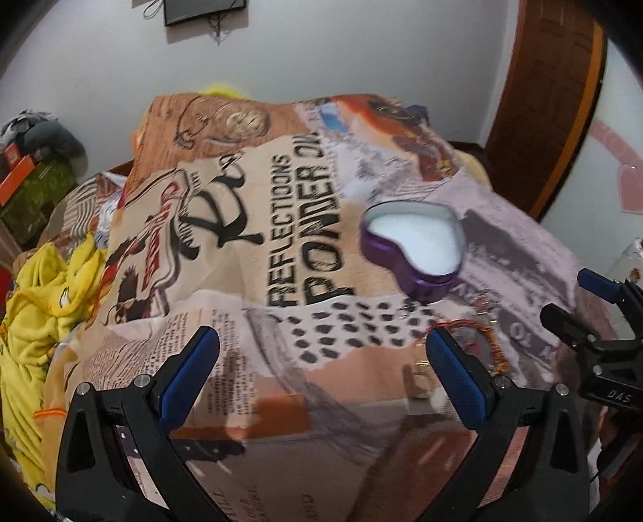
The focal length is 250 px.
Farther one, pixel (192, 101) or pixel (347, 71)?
Pixel (347, 71).
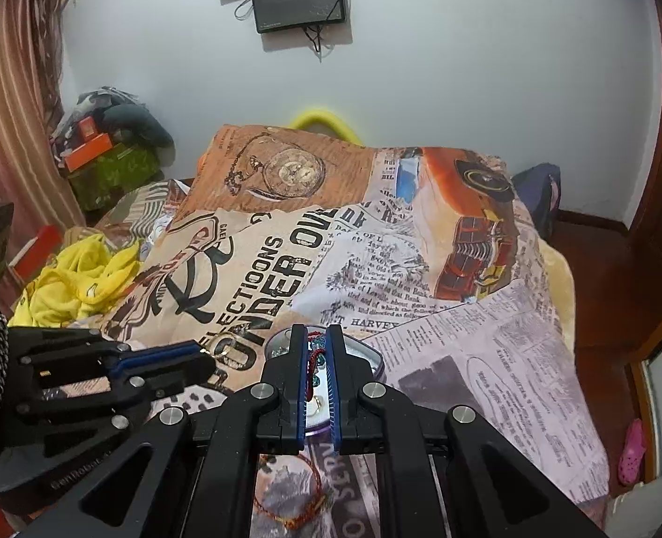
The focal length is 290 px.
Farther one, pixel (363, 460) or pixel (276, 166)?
Pixel (276, 166).
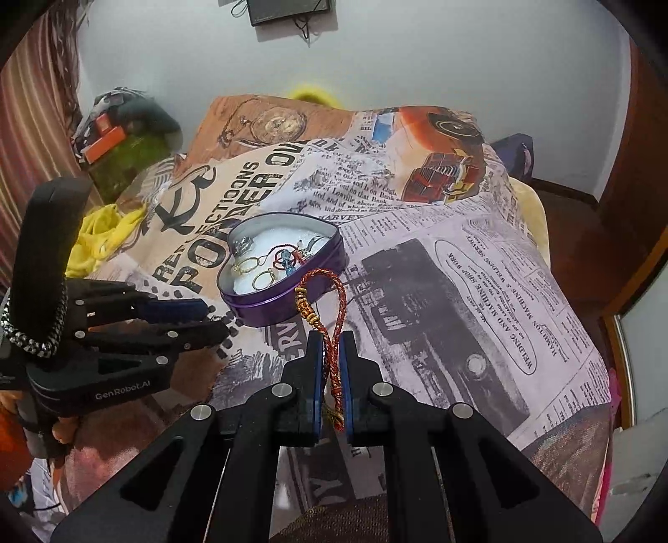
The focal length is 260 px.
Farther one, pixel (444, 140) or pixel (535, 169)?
Pixel (535, 169).
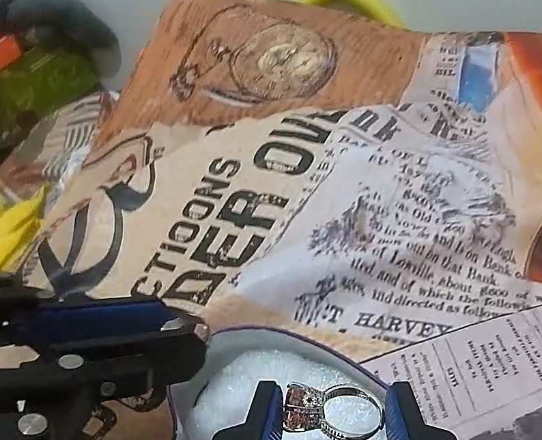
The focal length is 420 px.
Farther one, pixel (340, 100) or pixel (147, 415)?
Pixel (340, 100).
